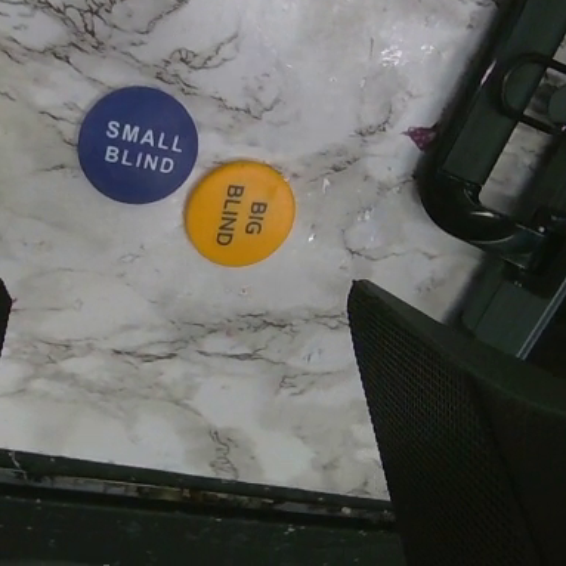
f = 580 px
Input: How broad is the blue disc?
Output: roughly 4.7 centimetres
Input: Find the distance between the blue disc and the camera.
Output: The blue disc sits about 22.9 centimetres away.
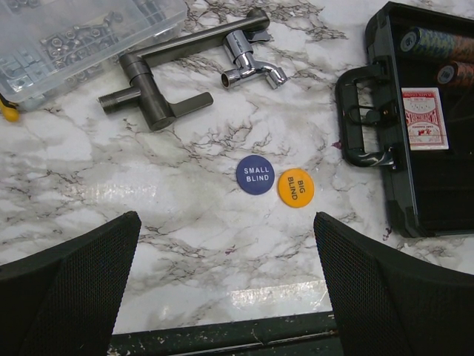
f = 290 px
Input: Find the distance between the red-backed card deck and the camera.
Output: The red-backed card deck sits about 41.2 centimetres away.
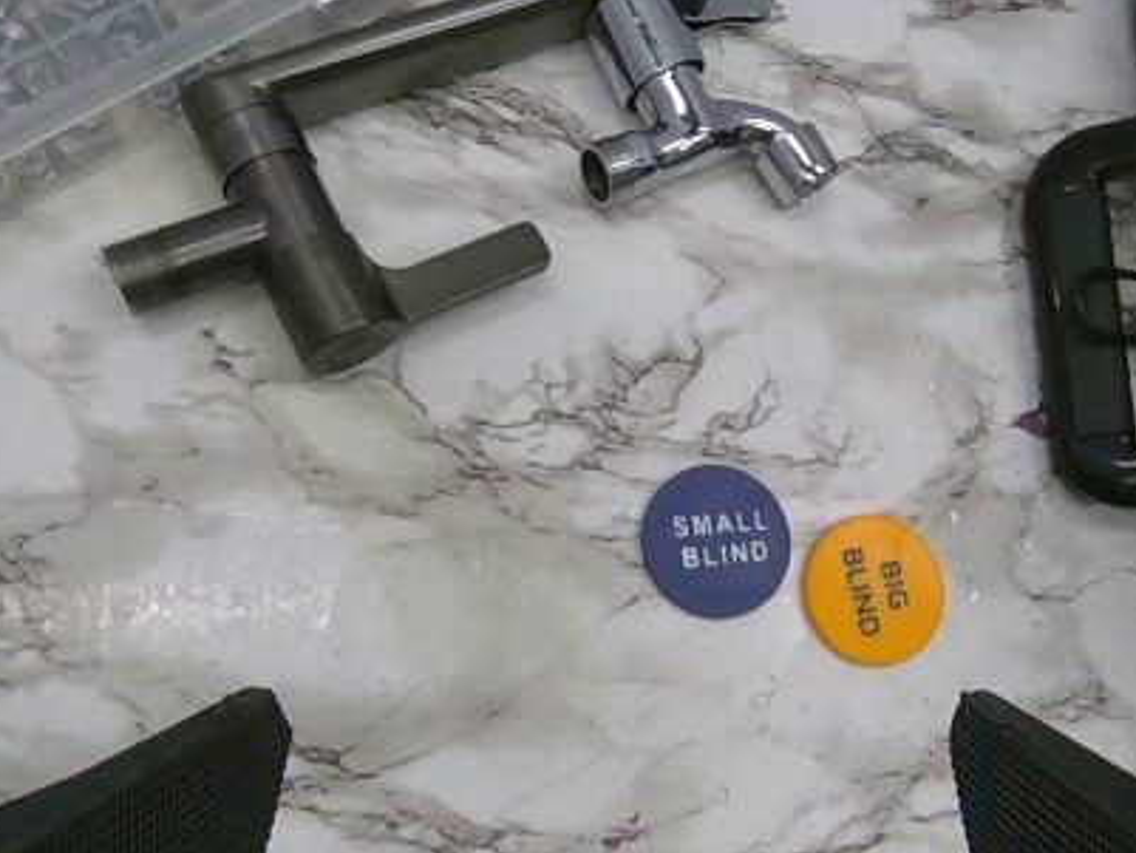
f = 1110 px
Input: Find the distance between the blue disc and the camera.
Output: The blue disc sits about 34.3 centimetres away.
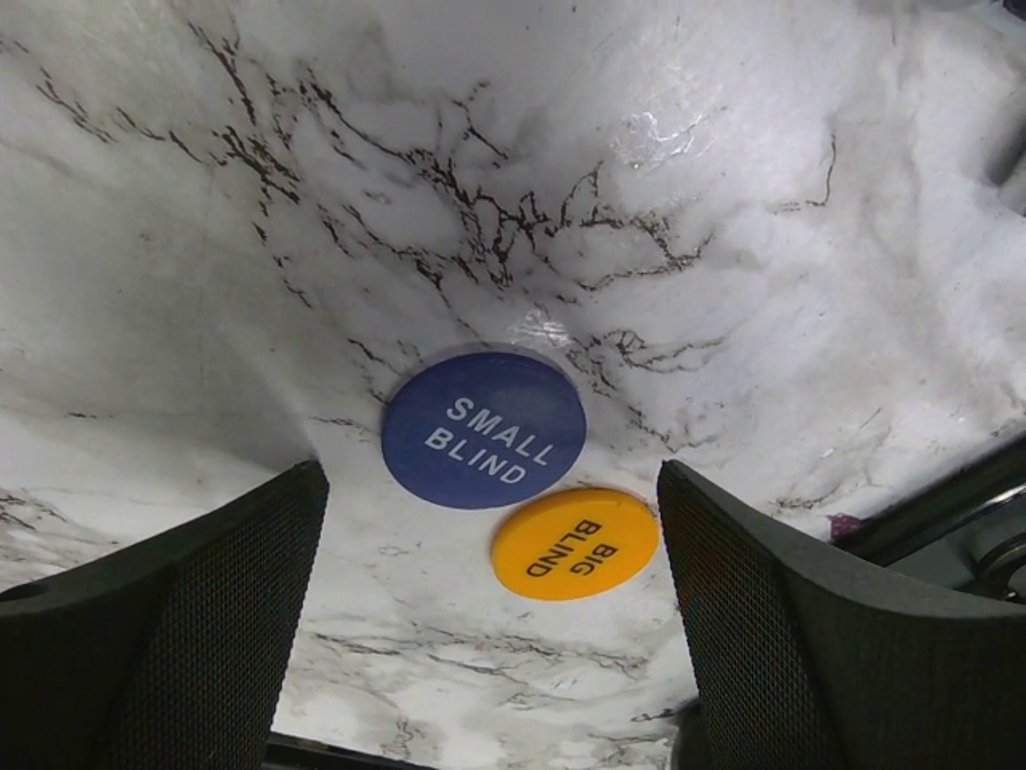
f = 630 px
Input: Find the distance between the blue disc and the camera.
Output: The blue disc sits about 14.5 centimetres away.
